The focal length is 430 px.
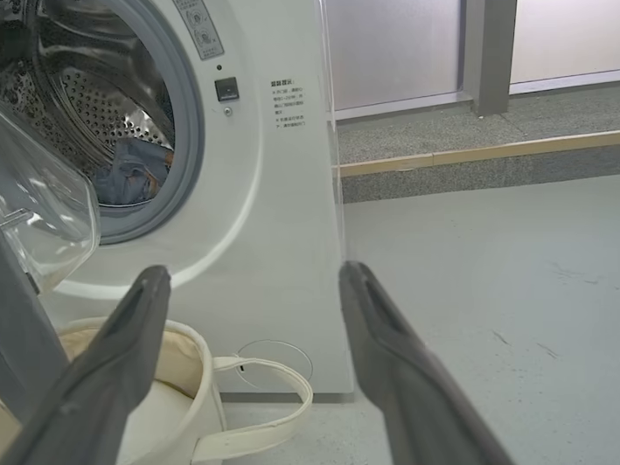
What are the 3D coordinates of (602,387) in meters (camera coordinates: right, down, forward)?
(0.403, 0.215, 0.648)

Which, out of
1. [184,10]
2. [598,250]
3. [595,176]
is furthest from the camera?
[595,176]

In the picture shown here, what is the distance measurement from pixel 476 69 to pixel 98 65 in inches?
37.60

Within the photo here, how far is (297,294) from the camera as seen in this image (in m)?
0.535

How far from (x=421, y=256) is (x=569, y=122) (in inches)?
21.87

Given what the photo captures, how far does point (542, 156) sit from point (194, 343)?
3.201ft

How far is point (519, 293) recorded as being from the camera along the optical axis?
83.1cm

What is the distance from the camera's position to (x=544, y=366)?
689 mm

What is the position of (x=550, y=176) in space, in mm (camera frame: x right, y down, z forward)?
(593, -142, 1140)

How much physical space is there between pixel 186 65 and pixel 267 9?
0.327ft

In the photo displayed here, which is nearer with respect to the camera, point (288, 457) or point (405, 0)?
point (288, 457)

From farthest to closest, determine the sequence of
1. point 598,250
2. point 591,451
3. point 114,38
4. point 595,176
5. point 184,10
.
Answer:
point 595,176 > point 598,250 > point 114,38 > point 591,451 > point 184,10

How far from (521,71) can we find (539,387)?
943mm

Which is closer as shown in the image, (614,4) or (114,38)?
(114,38)

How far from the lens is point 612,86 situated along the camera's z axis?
1277 millimetres

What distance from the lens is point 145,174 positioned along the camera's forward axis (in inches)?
23.17

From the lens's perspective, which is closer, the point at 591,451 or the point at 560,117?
the point at 591,451

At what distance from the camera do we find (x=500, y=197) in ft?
3.668

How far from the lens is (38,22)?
684mm

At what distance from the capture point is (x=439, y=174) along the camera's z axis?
1139mm

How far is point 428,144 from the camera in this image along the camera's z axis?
1145 millimetres

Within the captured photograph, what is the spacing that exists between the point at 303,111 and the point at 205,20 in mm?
127

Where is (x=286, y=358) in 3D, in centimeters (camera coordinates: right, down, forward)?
(-3.4, 17.3, 59.4)
